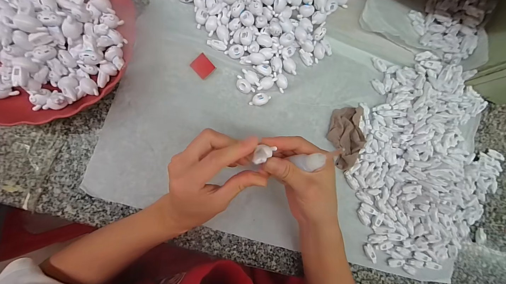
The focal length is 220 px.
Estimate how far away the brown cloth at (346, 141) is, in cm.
33.9
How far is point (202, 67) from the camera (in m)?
0.316
